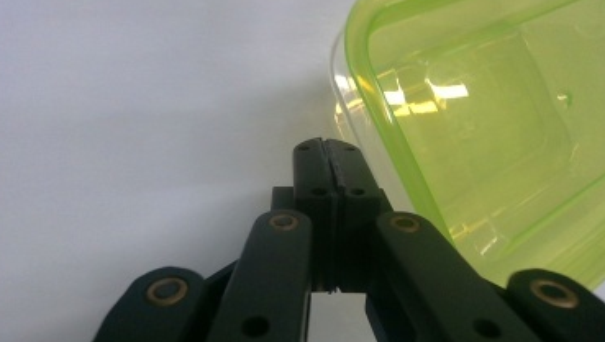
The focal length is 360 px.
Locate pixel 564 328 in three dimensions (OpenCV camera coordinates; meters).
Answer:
(0.039, 0.024, 0.053)

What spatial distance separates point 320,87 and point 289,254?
0.303 ft

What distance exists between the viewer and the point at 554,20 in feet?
0.666

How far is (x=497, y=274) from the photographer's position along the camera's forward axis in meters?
0.168

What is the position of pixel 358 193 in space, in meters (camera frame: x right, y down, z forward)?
(0.014, 0.006, 0.088)

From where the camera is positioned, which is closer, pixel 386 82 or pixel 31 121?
pixel 31 121

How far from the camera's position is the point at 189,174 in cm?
12.6

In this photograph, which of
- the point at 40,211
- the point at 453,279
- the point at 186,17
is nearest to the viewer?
the point at 453,279

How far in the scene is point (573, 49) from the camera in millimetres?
205

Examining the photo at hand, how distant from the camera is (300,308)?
0.055m

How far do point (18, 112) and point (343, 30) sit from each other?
122mm

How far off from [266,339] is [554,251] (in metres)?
0.188

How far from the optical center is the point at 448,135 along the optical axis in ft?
0.550

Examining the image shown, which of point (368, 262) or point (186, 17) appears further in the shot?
point (186, 17)

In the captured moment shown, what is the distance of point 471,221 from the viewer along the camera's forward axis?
6.56 inches

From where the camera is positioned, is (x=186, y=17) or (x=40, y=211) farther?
(x=186, y=17)

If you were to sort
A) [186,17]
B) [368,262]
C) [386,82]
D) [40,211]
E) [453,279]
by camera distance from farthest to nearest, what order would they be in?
1. [386,82]
2. [186,17]
3. [40,211]
4. [368,262]
5. [453,279]

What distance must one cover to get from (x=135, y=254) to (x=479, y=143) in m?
0.158

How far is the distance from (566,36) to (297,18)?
0.537 ft

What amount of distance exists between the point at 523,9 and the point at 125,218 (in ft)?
0.728

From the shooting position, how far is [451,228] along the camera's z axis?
0.535ft

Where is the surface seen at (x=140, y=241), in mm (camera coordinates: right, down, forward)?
(-54, 24, 118)

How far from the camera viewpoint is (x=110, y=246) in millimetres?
115
